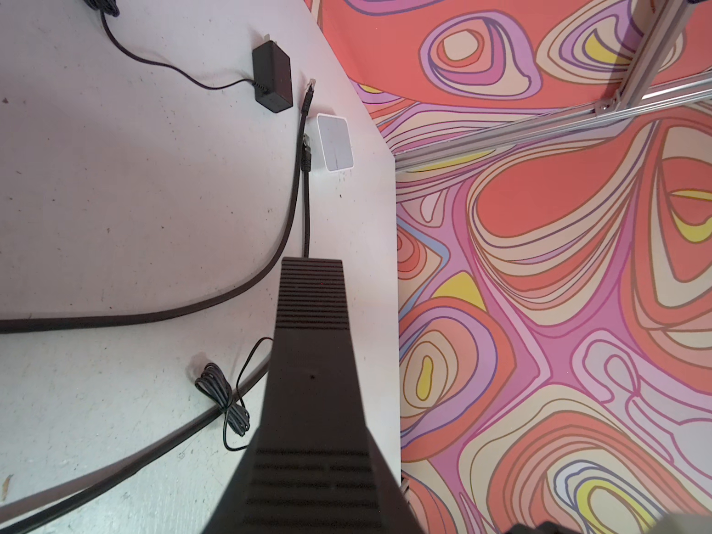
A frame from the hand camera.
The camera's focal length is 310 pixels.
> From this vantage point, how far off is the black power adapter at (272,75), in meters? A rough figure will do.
It's about 0.30 meters away.
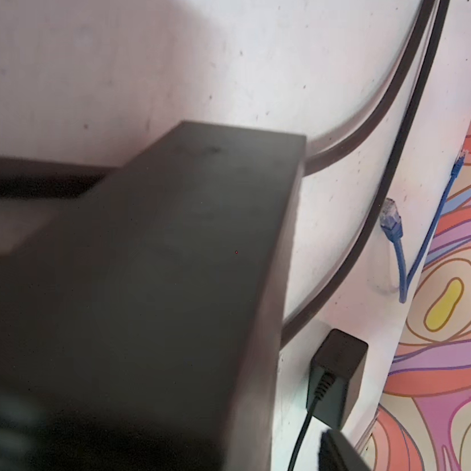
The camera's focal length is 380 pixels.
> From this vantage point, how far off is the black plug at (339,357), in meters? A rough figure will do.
It's about 0.24 meters away.
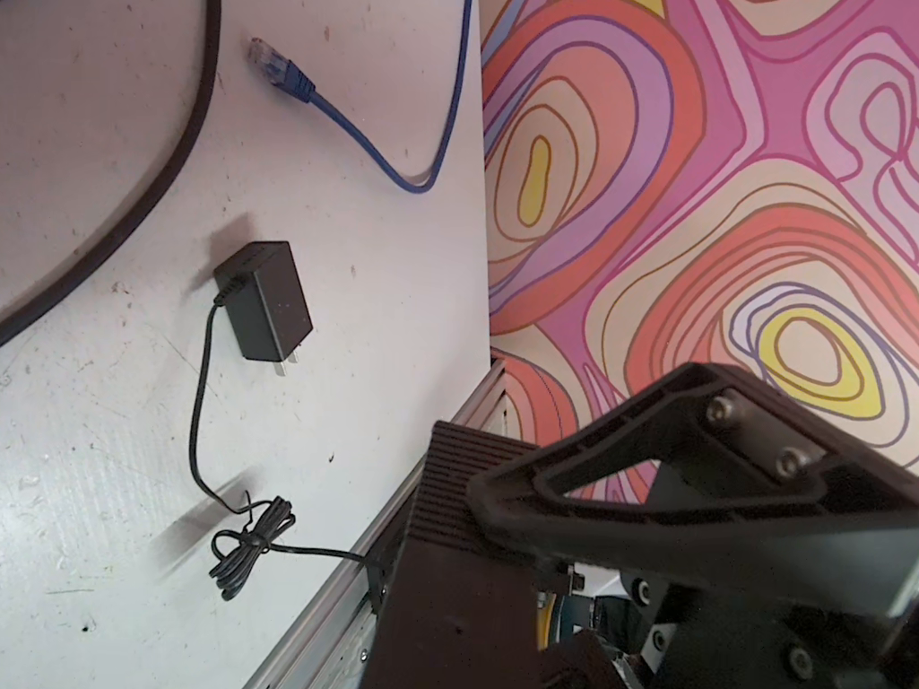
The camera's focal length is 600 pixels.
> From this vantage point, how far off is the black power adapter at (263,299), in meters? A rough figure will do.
It's about 0.29 meters away.
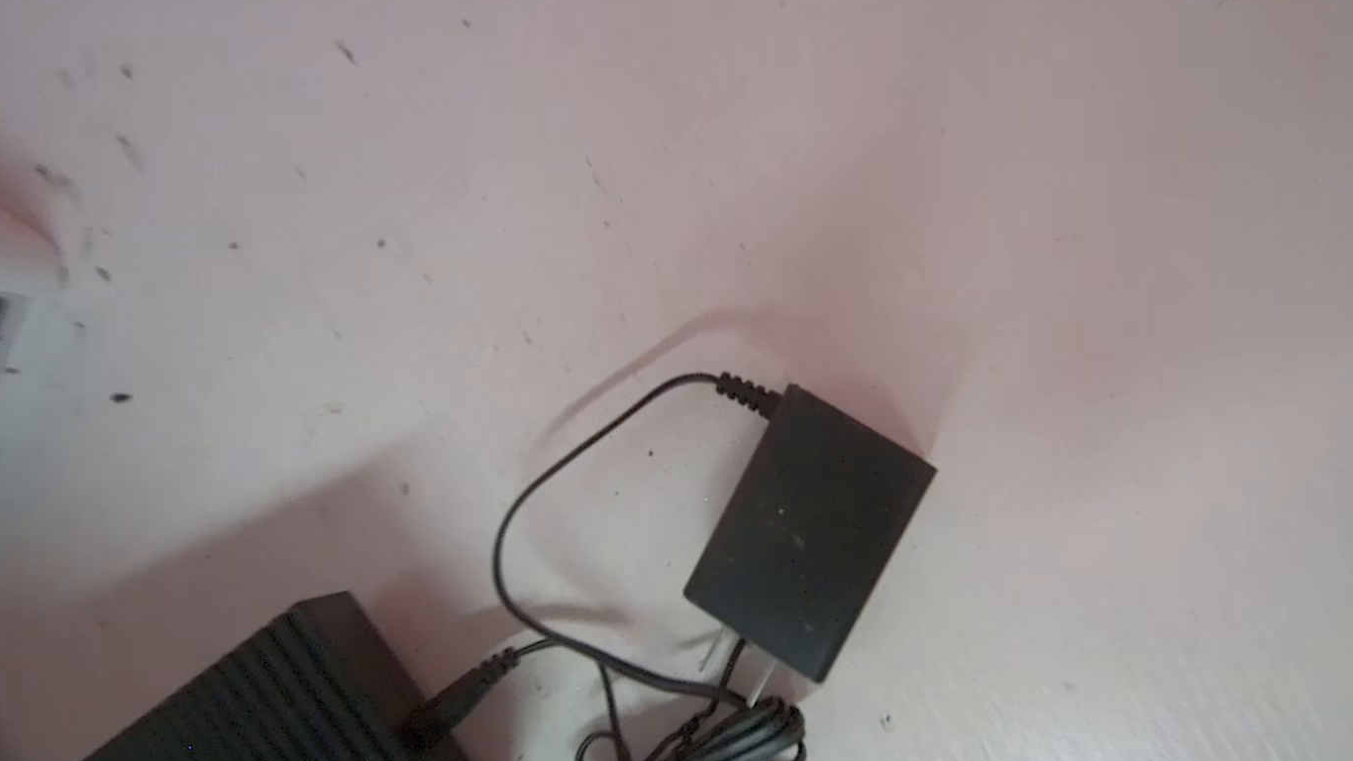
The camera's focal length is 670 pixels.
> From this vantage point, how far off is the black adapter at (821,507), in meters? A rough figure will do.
It's about 0.14 meters away.
